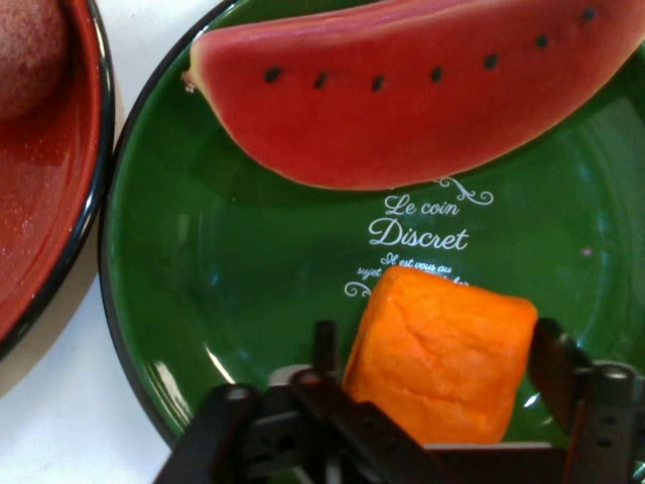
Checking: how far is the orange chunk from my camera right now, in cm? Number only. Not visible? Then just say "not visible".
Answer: 18
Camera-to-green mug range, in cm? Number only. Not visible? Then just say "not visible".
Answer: not visible
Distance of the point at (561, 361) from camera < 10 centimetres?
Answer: No.
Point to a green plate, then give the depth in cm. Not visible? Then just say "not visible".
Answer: (203, 273), 24 centimetres
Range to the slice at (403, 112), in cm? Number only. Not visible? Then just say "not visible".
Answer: 21
